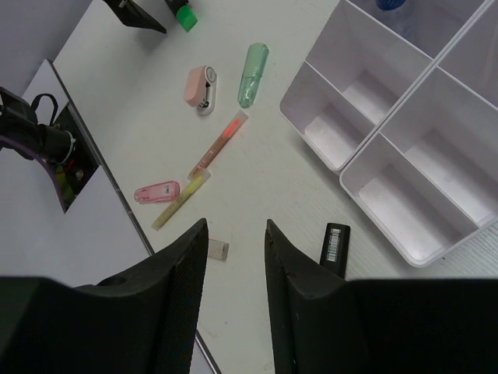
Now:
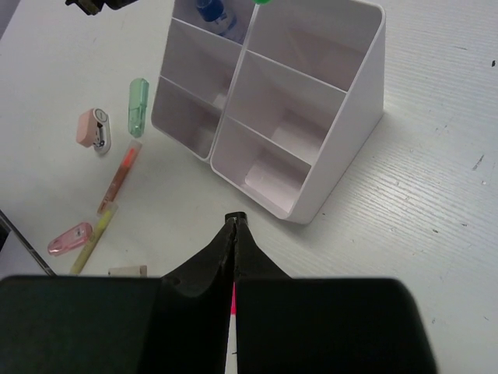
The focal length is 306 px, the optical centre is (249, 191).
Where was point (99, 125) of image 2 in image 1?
[207, 84]
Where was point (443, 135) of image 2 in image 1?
out of view
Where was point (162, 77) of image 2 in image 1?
[306, 63]
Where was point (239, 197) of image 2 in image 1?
[348, 208]
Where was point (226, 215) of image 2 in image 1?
[330, 224]
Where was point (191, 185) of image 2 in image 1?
[295, 178]
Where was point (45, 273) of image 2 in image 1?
[127, 215]
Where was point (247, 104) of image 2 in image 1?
[402, 121]
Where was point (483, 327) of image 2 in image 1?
out of view
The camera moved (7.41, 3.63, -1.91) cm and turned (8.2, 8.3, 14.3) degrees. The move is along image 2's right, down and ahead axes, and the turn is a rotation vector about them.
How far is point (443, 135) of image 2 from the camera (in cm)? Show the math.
Same point in image 1: out of view, so can't triangulate
Estimated depth ≈ 27.3 cm
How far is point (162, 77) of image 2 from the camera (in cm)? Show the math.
Same point in image 1: (306, 63)
Lens distortion: small
With the camera's turn undone = (306, 63) rotated by (-8.2, -8.3, -14.3) degrees = (234, 108)
Disparity in x = 234 - 162 = 72 px
Pixels from centre = 234 - 249 = -15 px
Depth = (focal length × move right - pixels from centre × move ahead) / disparity = (306 × 7.41 - (-15) × (-1.91)) / 72 = (2267.46 - 28.65) / 72 = 2238.81 / 72 = 31.1 cm
